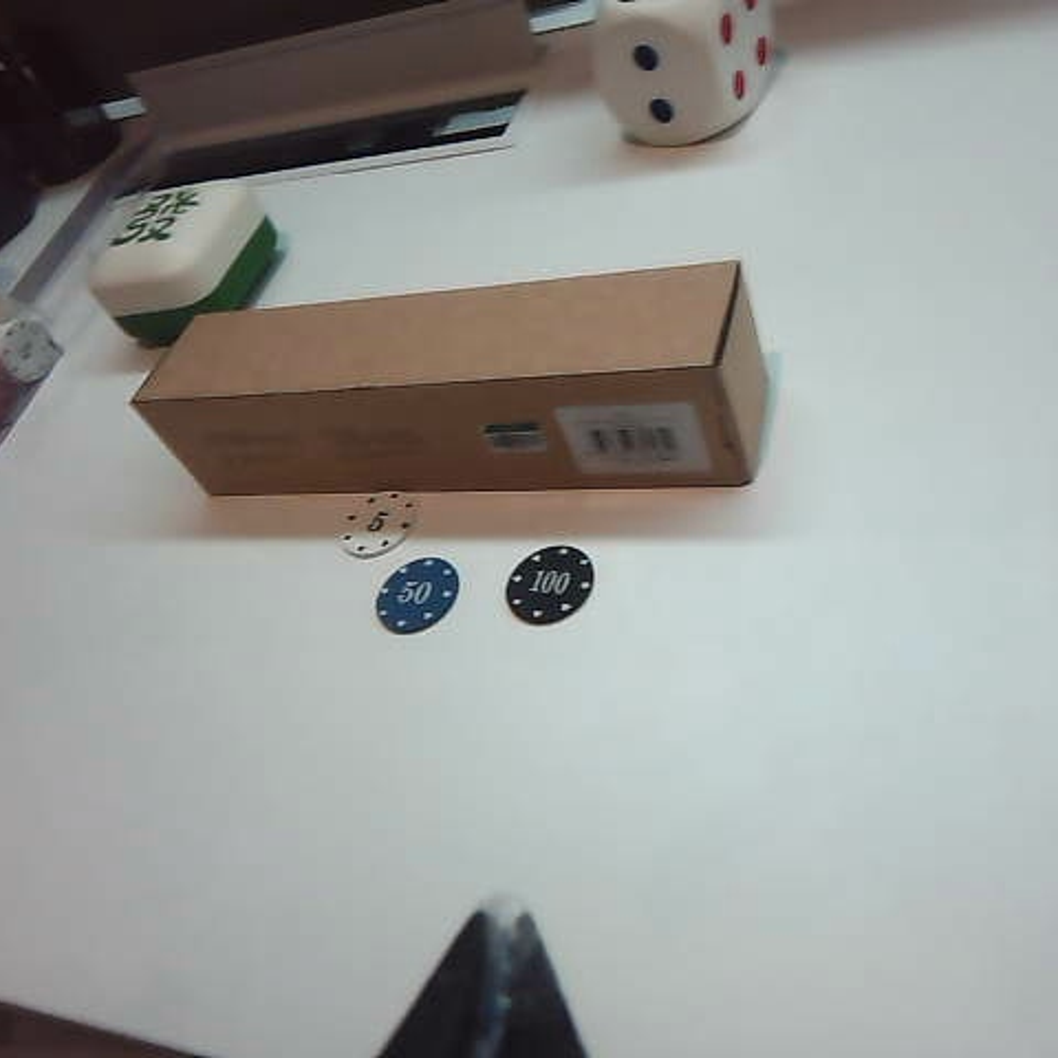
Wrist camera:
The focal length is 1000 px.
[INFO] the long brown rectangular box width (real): 3.6 in
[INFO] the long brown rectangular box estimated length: 11.7 in
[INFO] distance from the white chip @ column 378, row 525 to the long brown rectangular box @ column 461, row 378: 3.8 in
